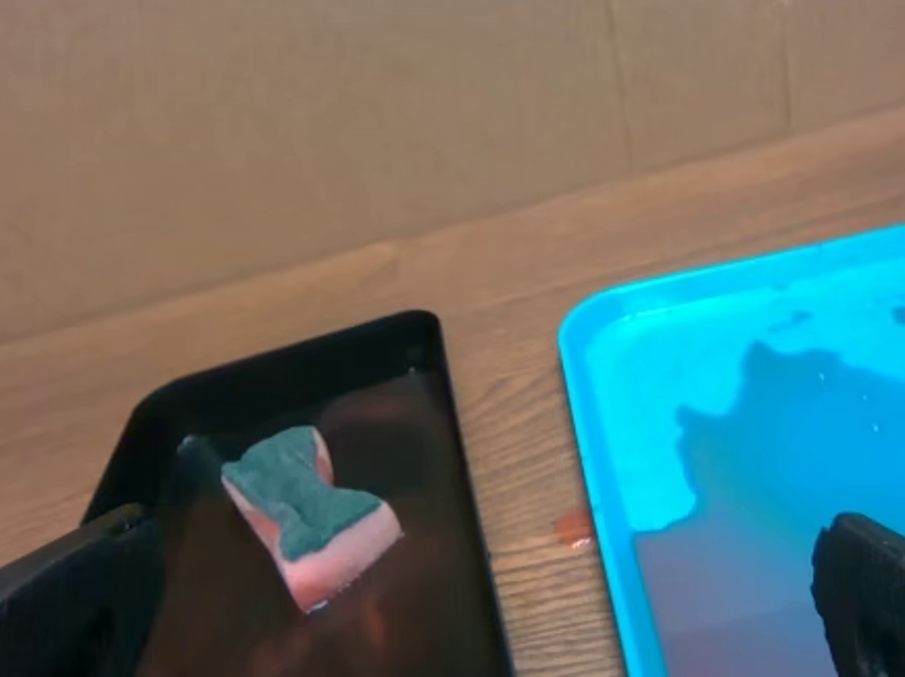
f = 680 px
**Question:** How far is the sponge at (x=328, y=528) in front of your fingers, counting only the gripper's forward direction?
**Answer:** Along where the gripper points, the separation between its tips and the sponge at (x=328, y=528) is 14.9 centimeters.

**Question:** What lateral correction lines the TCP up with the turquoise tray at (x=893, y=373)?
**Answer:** The arm's lateral step to align the jaws with the turquoise tray at (x=893, y=373) is 19.4 centimeters to the right.

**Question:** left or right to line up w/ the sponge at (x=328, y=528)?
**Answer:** Horizontally, the sponge at (x=328, y=528) is offset from the gripper to the left.

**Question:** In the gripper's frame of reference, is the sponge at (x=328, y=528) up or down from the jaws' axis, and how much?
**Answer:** The TCP, moving up or down in the tool frame to center on the sponge at (x=328, y=528), needs to go 14.3 centimeters down.

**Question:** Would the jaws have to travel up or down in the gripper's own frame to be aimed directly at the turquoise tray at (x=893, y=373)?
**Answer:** To aim directly at the turquoise tray at (x=893, y=373), the end effector must shift, in its own frame, down.

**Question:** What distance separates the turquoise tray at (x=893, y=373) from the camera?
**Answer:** The distance from the camera to the turquoise tray at (x=893, y=373) is 32.4 centimeters.

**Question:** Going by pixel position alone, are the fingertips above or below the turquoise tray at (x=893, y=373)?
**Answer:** In the shot, the fingertips are below the turquoise tray at (x=893, y=373).

